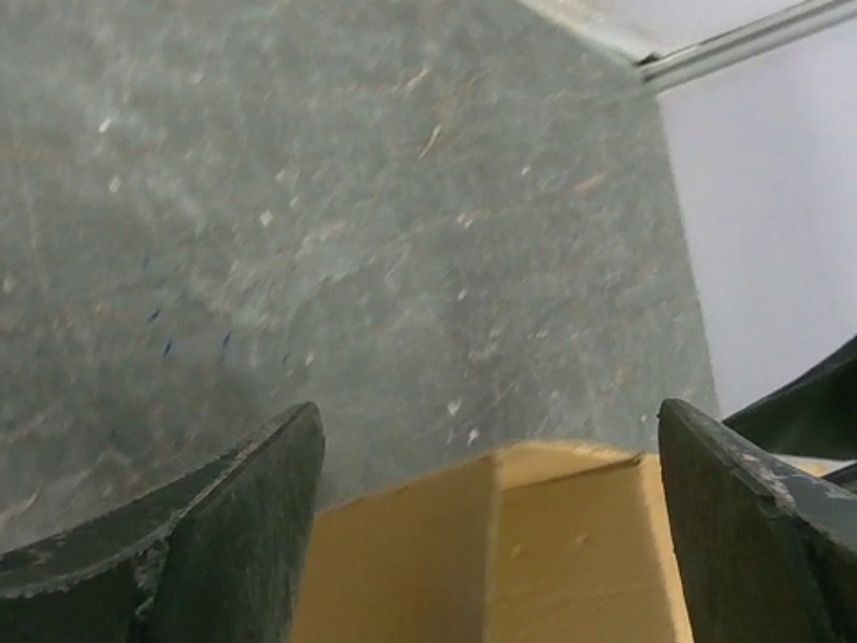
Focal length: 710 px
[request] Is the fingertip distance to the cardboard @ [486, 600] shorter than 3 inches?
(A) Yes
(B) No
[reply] (A)
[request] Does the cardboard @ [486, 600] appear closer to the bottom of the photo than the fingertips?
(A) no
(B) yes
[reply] (B)
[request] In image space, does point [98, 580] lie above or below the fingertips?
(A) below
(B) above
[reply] (A)
